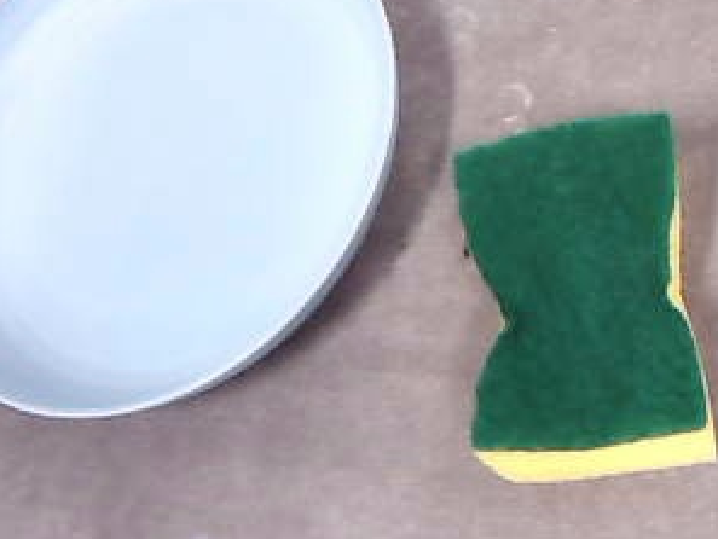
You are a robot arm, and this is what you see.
the spot at pixel column 518, row 204 ↔ the spot at pixel column 155, row 339 distance (cm): 14.6
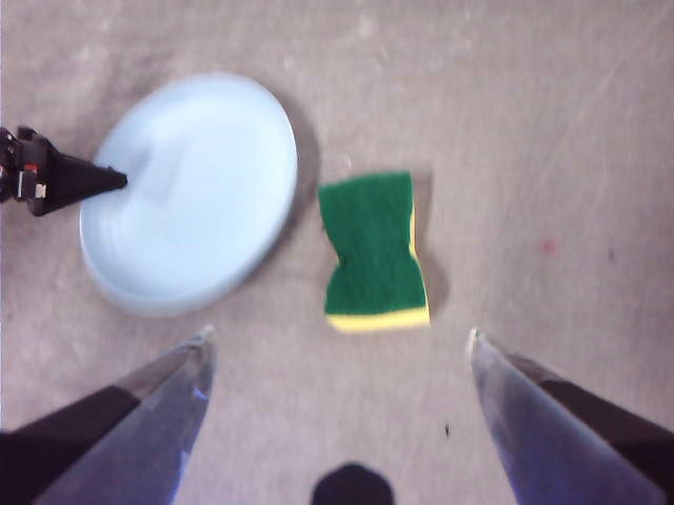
the spot at pixel column 608, row 246 ↔ the spot at pixel column 588, row 468 distance (cm): 26.6
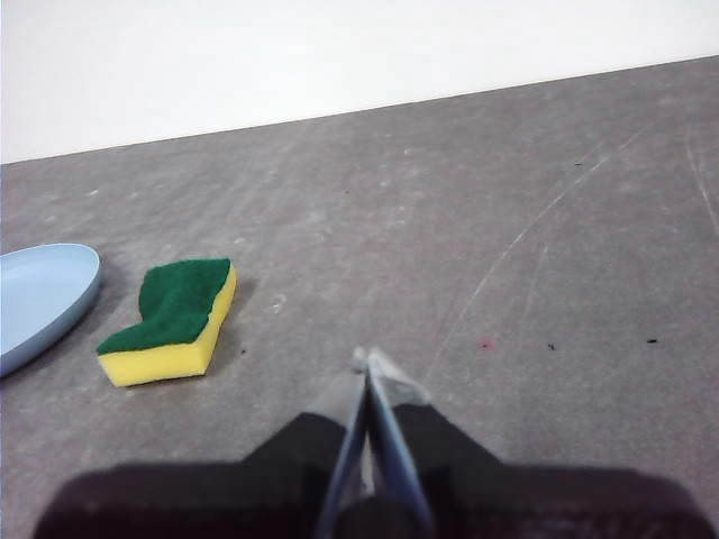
the spot at pixel column 287, row 20 ↔ the spot at pixel column 518, row 387 distance (cm): 63.5
